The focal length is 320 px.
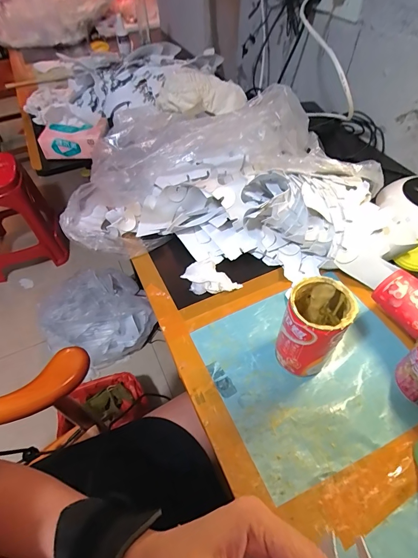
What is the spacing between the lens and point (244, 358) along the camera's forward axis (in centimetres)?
41.3

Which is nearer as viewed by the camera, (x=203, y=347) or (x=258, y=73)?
(x=203, y=347)

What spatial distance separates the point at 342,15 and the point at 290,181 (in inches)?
16.11

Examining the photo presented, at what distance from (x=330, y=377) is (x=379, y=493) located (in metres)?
0.123

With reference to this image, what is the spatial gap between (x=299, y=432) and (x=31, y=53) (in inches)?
46.12

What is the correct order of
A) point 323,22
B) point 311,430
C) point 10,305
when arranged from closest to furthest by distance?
point 311,430 → point 323,22 → point 10,305

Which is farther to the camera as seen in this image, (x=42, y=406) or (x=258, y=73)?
(x=258, y=73)

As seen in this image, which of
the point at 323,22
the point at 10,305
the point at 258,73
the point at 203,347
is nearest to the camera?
the point at 203,347

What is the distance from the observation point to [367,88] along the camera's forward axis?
648 millimetres

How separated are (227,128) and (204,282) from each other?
0.216m

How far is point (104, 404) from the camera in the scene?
3.337 ft

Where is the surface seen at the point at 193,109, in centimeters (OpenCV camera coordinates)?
(-2.9, -30.7, 57.8)

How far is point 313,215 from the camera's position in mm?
454

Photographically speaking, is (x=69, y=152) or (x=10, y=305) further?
(x=10, y=305)

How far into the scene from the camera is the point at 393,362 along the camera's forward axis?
15.93 inches

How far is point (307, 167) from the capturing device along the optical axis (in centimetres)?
46.9

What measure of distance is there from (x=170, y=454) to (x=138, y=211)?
1.291 ft

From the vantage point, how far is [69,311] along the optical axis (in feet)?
3.720

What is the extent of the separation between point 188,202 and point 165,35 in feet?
2.586

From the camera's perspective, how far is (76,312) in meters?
1.136

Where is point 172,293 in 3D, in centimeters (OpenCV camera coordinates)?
(-5.5, 2.2, 48.1)

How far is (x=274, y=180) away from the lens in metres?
0.512

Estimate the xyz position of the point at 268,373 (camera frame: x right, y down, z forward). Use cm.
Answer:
(7.6, 12.0, 40.3)
